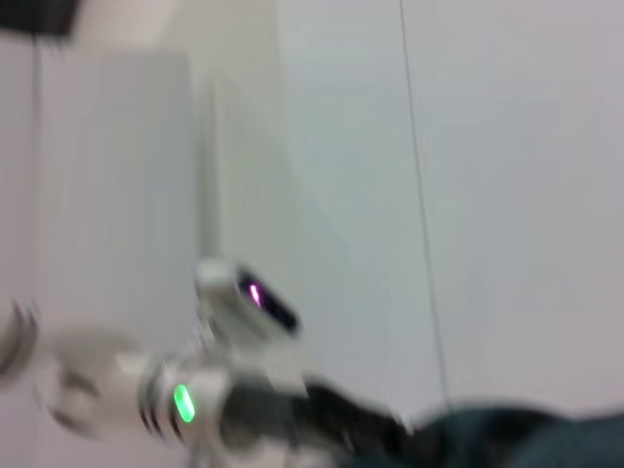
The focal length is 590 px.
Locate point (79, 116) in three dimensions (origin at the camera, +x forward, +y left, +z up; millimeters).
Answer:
(1395, 560, 281)

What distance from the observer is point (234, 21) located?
1.345 m

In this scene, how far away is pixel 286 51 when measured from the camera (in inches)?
44.23

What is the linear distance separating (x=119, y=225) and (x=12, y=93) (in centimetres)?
38.4

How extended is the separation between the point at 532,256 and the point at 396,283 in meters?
0.231

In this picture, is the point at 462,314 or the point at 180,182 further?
the point at 180,182

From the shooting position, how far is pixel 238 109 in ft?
4.351

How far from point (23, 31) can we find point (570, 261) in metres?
3.586

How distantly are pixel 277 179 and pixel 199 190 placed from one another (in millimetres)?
445

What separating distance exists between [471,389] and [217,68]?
1.026m

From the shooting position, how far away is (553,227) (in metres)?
0.611

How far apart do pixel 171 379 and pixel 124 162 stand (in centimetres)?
109.1

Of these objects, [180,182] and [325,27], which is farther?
[180,182]

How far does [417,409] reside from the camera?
0.777m

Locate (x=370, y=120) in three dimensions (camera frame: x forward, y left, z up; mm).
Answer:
(885, -79, 174)

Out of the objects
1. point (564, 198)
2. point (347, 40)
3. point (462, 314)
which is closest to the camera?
point (564, 198)

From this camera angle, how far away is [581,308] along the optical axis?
22.92 inches

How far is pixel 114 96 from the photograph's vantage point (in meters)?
1.427

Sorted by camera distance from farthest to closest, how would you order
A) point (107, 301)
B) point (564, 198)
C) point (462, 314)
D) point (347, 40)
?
point (107, 301)
point (347, 40)
point (462, 314)
point (564, 198)

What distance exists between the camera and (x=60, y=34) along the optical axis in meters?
3.130

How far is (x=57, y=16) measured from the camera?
3.085 metres

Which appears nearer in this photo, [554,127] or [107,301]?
[554,127]

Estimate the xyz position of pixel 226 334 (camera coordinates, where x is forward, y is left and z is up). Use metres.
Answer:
(0.442, 0.069, -0.074)
